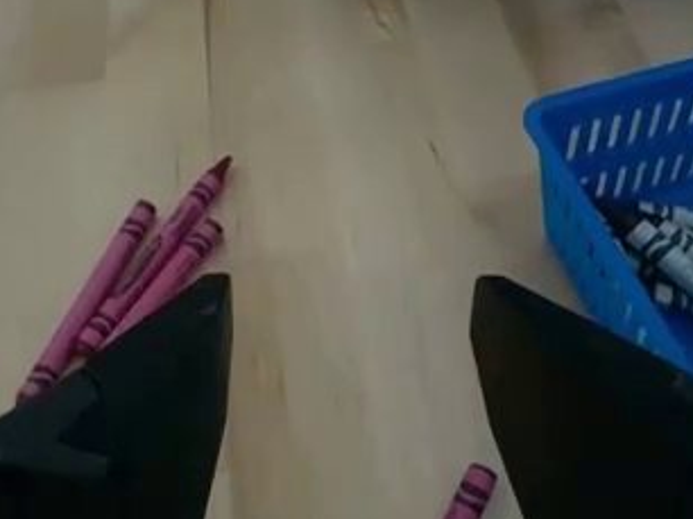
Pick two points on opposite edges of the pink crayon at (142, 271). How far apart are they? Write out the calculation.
Actual span ≈ 9.1 cm
Edge pixels: (79, 353), (230, 158)
Span in the image = √((230 - 79)² + (353 - 158)²) = 247 px
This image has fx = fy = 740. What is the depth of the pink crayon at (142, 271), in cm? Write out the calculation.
Distance = focal length · actual span / span in the image = 740 · 9.1 / 247 = 27.3 cm
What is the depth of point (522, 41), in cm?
31.4
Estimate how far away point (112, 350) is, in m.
0.079
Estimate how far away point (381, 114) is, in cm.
29.8
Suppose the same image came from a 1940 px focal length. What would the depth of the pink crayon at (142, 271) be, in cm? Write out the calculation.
Distance = focal length · actual span / span in the image = 1940 · 9.1 / 247 = 71.5 cm
